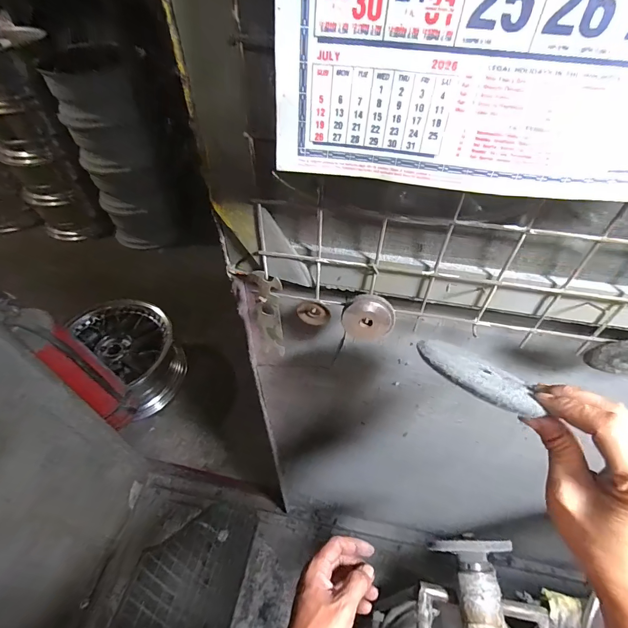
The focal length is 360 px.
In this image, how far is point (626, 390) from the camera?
46.3 cm

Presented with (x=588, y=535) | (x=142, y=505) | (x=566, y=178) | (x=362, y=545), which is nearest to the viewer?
(x=566, y=178)

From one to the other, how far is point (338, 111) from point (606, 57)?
123 mm

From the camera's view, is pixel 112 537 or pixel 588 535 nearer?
pixel 588 535

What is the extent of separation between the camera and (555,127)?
182mm

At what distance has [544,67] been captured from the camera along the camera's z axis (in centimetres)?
16.9

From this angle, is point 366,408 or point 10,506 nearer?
point 366,408

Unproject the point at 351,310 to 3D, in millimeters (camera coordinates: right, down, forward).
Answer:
(37, -3, 355)

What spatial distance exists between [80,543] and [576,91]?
1315 millimetres

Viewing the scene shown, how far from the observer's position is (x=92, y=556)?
103.1 cm

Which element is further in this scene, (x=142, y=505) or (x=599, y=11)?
(x=142, y=505)

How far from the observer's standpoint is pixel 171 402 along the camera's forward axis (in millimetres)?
1452

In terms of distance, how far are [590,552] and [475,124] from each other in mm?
292

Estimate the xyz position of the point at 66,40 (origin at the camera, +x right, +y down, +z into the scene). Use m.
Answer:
(-1.006, -1.111, 1.471)

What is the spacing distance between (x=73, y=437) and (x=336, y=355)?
0.78 meters

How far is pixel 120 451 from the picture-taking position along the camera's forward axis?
1.06 meters

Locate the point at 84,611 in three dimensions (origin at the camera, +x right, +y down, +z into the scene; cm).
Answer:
(-64.8, 83.8, 102.2)

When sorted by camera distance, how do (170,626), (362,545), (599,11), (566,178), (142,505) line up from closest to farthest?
(599,11) < (566,178) < (362,545) < (170,626) < (142,505)

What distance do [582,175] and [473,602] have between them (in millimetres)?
561

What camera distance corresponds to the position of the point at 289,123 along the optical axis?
0.667ft

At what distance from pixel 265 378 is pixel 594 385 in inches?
17.69

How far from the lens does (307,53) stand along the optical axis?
0.18 metres

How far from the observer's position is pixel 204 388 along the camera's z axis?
1.45 meters
